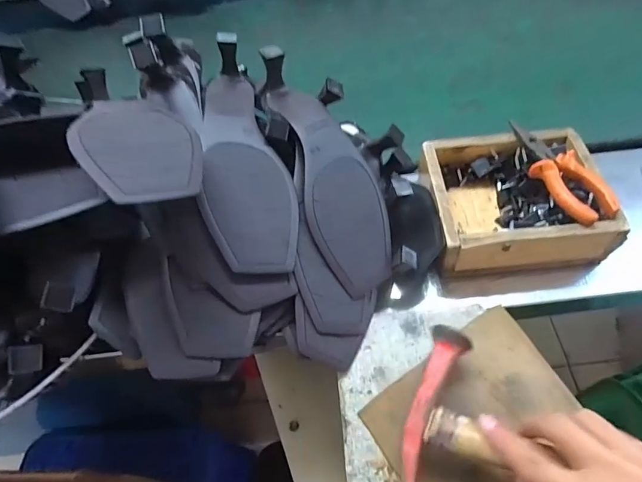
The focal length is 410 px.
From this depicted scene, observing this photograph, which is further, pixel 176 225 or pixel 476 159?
pixel 476 159

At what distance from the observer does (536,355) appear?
14.44 inches

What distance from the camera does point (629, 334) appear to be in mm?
1078

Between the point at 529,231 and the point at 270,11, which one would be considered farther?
the point at 270,11

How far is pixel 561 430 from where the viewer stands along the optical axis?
25.3 centimetres

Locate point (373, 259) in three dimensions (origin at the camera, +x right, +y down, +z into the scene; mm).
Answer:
(51, 18, 396)

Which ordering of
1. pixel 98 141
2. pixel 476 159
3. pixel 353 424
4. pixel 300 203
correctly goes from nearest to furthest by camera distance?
pixel 98 141 → pixel 353 424 → pixel 300 203 → pixel 476 159

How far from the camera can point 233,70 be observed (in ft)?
1.437

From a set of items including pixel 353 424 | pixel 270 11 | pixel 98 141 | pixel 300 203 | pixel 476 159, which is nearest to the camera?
pixel 98 141

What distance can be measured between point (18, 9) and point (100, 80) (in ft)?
2.150

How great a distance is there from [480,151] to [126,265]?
1.266 ft

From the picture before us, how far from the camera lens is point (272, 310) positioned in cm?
36.9

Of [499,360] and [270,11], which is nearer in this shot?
[499,360]

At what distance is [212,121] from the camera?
0.393 m

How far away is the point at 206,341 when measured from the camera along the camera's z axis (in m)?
0.341

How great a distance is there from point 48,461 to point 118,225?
0.741m

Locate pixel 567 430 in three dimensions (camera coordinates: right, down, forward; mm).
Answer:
(156, 120, 250)

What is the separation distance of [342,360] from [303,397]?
0.170m

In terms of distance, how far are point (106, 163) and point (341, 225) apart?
196 millimetres

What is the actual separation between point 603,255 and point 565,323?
908 mm

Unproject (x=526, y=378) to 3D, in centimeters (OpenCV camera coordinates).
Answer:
(17.8, 11.9, 34.6)

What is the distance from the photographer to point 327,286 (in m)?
0.371

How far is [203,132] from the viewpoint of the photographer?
0.383 meters
